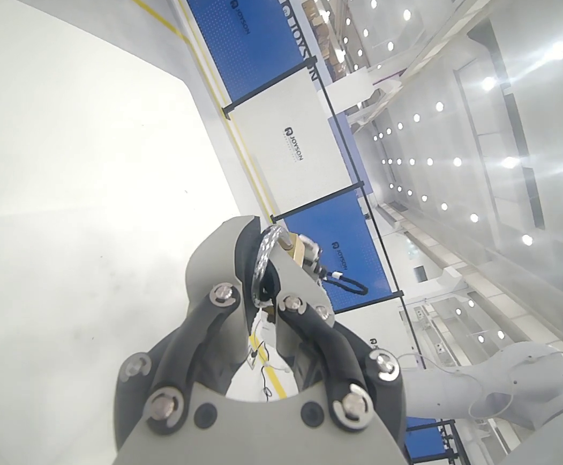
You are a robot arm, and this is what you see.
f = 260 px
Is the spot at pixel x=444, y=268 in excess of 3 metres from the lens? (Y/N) Y
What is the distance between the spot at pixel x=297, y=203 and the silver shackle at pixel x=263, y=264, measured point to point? 2.85 metres
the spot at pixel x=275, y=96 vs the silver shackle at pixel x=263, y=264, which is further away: The spot at pixel x=275, y=96
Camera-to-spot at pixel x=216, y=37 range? 2.61 metres
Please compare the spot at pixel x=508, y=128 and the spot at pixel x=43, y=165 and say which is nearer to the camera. The spot at pixel x=43, y=165
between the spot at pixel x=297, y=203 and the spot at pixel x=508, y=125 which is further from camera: The spot at pixel x=508, y=125
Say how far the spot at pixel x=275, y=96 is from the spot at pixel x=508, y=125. 3.75 metres
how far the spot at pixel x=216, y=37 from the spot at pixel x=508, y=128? 4.38 metres
